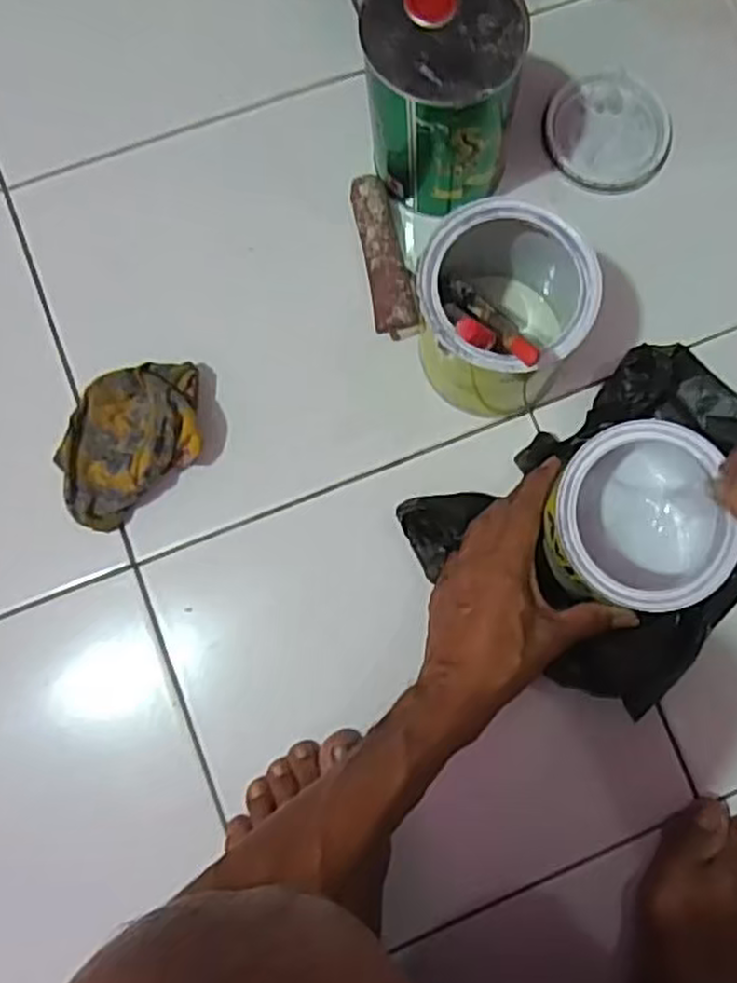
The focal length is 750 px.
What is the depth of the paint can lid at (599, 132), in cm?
57.0
